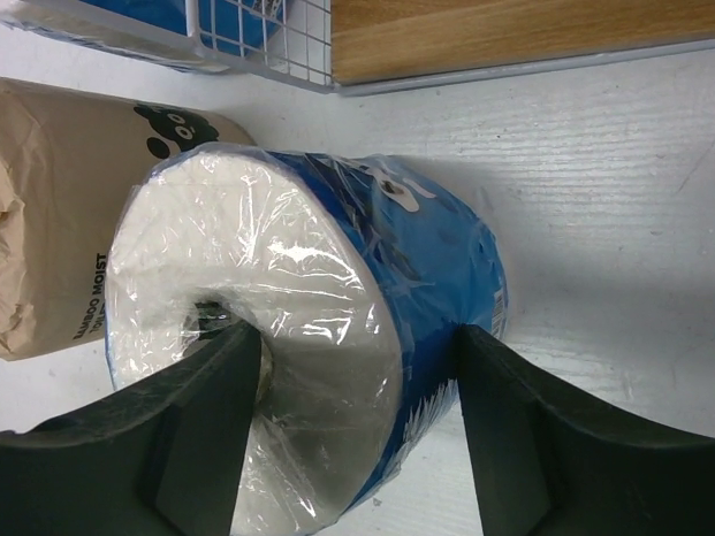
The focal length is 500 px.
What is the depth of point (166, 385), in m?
0.09
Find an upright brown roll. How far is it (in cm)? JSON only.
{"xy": [22, 215], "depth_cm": 15.5}
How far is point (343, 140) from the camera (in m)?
0.23
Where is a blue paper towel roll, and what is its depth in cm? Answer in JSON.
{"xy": [276, 273], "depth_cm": 12.6}
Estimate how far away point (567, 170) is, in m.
0.18
